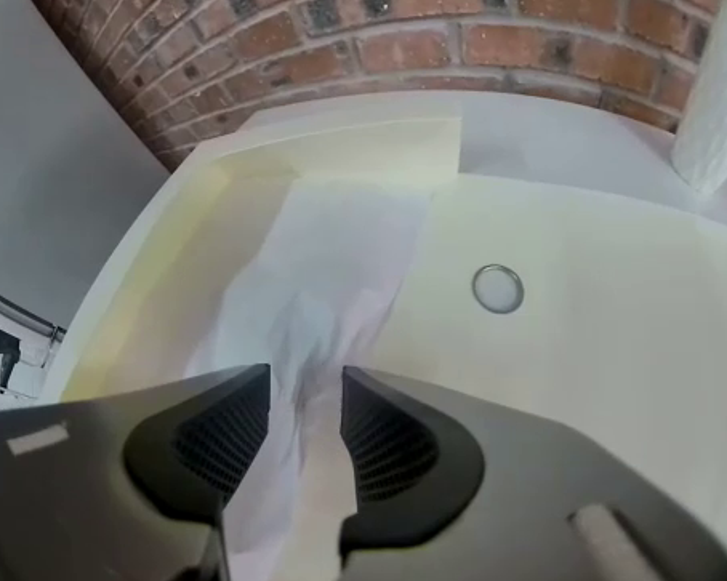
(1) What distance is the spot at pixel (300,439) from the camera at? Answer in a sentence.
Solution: From where the picture was taken, the spot at pixel (300,439) is about 112 mm away.
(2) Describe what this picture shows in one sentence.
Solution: A two-fingered gripper points at a crumpled whitish sheet of material on a pale surface with a raised edge, with a small round disc to the right and a brick wall behind.
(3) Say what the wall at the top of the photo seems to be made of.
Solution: Reddish-brown bricks
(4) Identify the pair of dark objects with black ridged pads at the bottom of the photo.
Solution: They are the two fingers of the gripper.
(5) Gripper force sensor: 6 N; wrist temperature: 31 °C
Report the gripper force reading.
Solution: 6 N
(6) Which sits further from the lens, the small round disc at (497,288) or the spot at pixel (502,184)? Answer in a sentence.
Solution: Ranking the spot at pixel (502,184) and the small round disc at (497,288) by depth, the farther comes out as the spot at pixel (502,184).
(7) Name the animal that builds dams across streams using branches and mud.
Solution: The beaver
